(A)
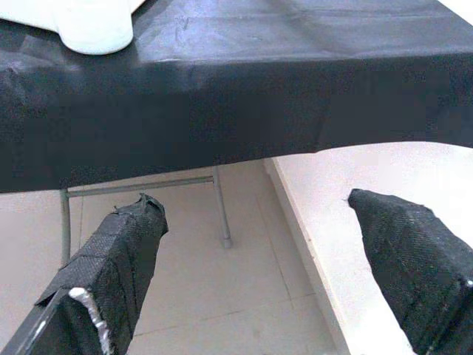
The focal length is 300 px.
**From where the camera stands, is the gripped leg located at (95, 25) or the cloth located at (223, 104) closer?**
the gripped leg

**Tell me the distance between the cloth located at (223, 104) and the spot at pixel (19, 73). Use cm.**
18.2 cm

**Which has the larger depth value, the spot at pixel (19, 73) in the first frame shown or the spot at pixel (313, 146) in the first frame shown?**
the spot at pixel (313, 146) in the first frame shown

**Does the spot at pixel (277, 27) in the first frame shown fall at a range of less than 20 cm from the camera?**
no

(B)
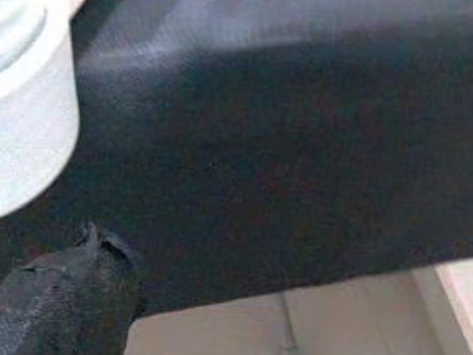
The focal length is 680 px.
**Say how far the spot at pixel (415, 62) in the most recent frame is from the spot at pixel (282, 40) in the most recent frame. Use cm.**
4.7 cm

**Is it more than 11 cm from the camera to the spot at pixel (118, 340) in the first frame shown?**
no

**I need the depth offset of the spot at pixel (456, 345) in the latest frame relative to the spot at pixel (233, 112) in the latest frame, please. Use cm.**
64.3 cm

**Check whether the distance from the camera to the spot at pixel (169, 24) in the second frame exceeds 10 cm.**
yes

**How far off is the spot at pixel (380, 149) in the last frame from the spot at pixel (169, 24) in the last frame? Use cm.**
8.9 cm

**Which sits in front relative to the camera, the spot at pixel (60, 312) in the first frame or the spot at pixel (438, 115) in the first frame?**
the spot at pixel (60, 312) in the first frame

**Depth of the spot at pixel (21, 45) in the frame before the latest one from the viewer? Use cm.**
27.9 cm

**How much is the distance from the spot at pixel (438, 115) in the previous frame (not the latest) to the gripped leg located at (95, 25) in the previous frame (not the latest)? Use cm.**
39.3 cm

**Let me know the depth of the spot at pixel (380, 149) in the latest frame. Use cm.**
24.8 cm

